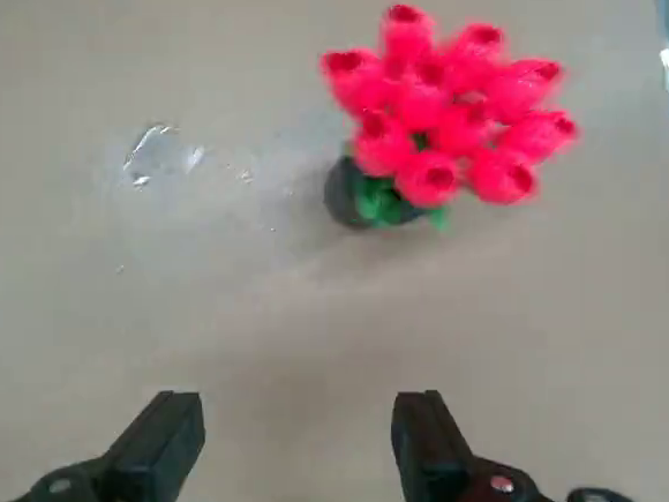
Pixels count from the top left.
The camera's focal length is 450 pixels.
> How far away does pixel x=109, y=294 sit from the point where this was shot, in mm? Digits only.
541
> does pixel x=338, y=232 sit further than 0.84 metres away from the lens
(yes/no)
no
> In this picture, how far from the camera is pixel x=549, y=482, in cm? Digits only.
63.2
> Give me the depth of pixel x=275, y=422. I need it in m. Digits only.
0.574
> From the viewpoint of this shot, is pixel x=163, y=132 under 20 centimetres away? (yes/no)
no
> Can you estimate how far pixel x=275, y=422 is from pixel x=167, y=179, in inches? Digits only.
13.3
